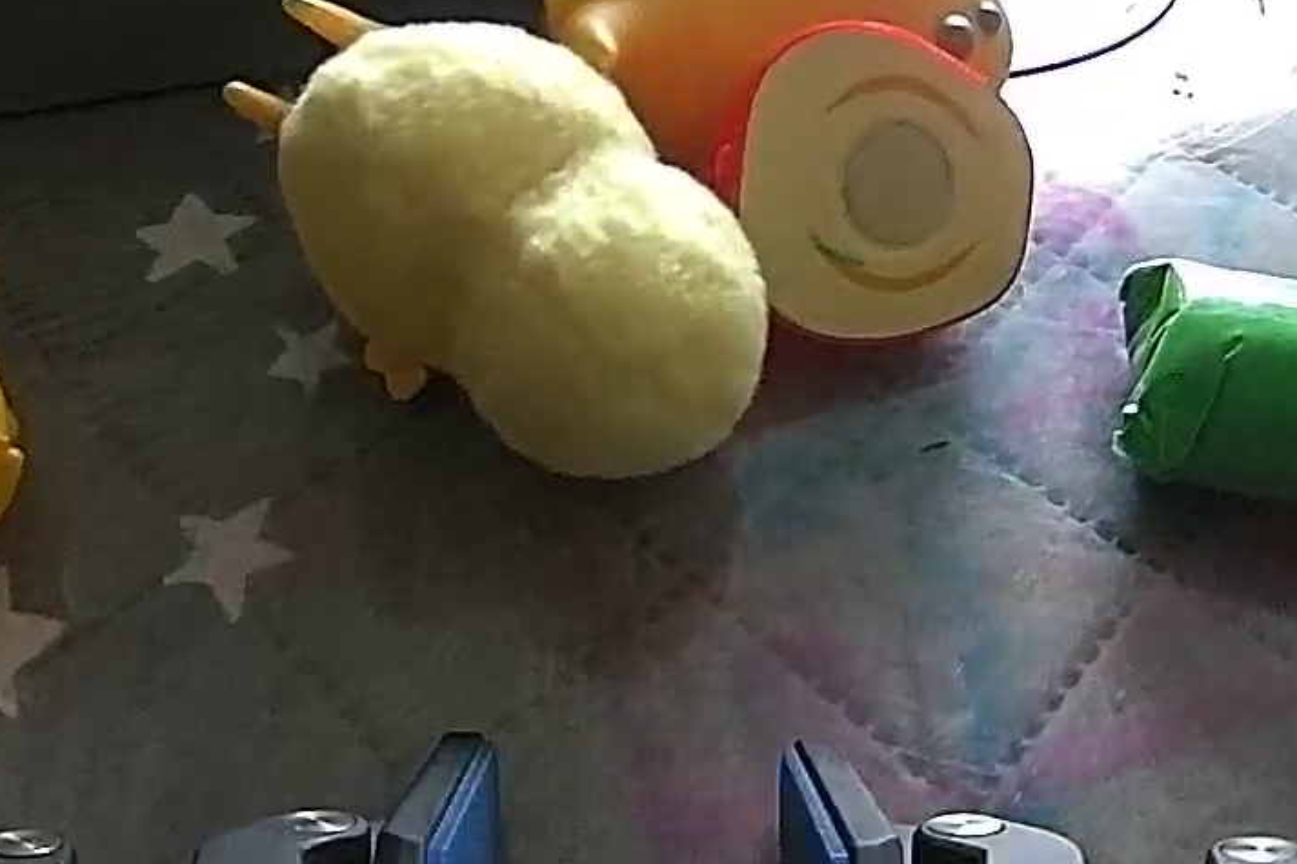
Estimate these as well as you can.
If a finger tracing straight across the picture must touch the pale yellow plush chick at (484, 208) before the green packet at (1272, 388), does it start from the left or right?
A. left B. right
A
Which direction, right or left as seen in the image, should the green packet at (1272, 388) be nudged to get it farther from the pale yellow plush chick?
A. right B. left
A
